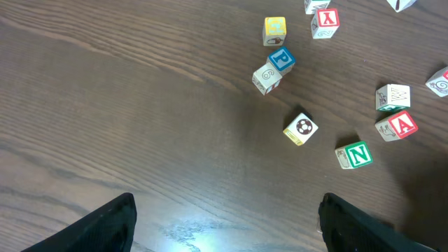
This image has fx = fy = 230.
Query: For a 7cm opening, is the yellow-topped cube @ [274, 29] narrow enough? Return a boolean.
Result: True
Query: Is the blue-lettered cube @ [281, 58]'s width bigger than 2cm? Return a boolean.
Result: True
Query: What is the depth value of the blue-lettered cube @ [281, 58]? Reply in plain English.
Result: Measured from the camera, the blue-lettered cube @ [281, 58] is 32.5cm away.
